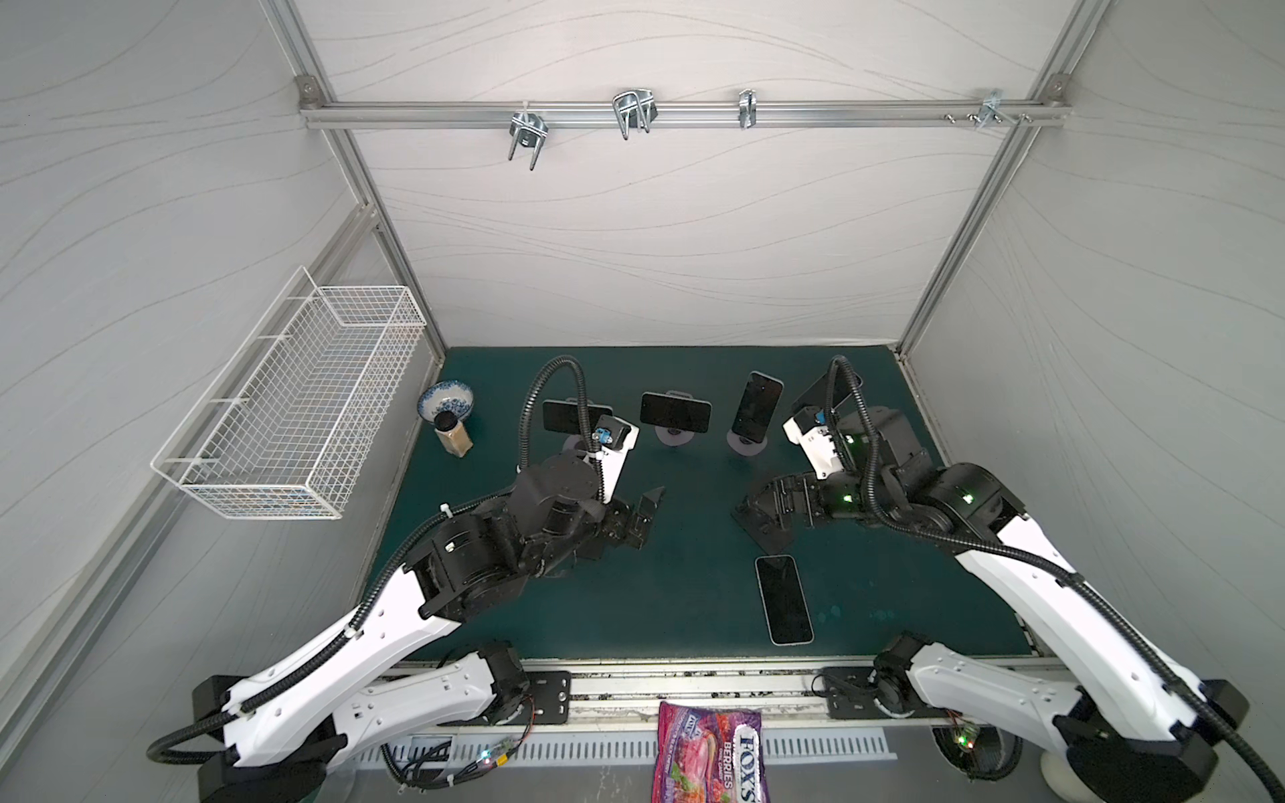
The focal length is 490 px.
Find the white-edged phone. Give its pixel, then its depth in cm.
(789, 619), 82.4 cm
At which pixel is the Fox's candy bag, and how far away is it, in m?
(703, 755), 0.684 m
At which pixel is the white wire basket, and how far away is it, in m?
(286, 422), 0.699 m
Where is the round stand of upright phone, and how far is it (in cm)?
(739, 443), 106.2 cm
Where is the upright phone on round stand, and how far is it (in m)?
(760, 399), 0.961 m
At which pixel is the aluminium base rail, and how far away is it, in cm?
(532, 693), 75.1 cm
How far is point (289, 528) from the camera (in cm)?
74.8
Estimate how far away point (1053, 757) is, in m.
0.692
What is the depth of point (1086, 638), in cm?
41.0
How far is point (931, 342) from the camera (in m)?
1.203
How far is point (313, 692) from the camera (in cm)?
39.4
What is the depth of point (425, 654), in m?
0.441
